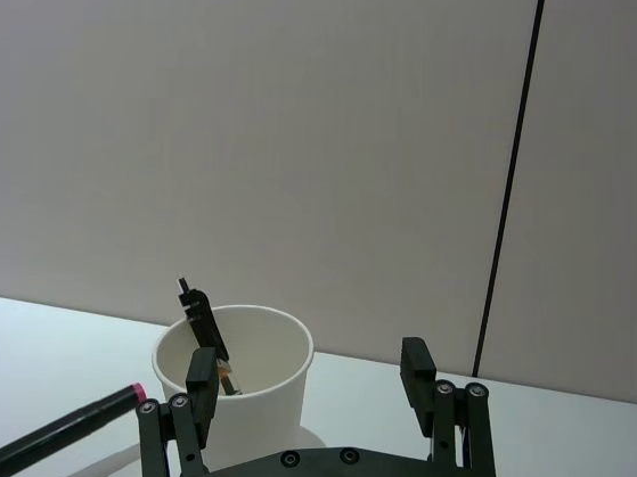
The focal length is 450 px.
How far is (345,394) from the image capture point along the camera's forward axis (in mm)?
375

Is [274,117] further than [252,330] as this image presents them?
Yes

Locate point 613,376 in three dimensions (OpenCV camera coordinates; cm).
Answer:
(23.2, 10.9, 36.5)

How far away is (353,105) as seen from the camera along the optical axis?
1.093 feet

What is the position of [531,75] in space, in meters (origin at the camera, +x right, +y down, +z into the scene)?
(0.141, -0.108, 0.299)

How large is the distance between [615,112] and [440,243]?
144 mm

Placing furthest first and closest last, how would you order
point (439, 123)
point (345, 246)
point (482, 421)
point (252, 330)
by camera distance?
point (345, 246) → point (439, 123) → point (252, 330) → point (482, 421)

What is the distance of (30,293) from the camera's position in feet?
1.590

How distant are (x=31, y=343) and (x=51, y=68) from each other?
25.8 cm

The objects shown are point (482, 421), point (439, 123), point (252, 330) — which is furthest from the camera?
point (439, 123)

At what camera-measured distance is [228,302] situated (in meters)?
0.429

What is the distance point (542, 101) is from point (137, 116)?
0.316m

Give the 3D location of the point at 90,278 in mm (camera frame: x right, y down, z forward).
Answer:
(-238, 42, 458)

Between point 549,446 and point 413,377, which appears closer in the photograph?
point 413,377

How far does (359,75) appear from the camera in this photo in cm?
32.4

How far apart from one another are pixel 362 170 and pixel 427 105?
67 millimetres

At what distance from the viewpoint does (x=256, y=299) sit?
1.378 ft

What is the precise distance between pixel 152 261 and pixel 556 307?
35.6 centimetres

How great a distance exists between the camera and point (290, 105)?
1.128 feet

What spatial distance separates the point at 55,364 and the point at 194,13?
0.328 metres

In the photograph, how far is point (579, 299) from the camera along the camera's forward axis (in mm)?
347

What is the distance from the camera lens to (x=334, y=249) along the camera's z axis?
382 millimetres

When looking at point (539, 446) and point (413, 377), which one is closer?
point (413, 377)
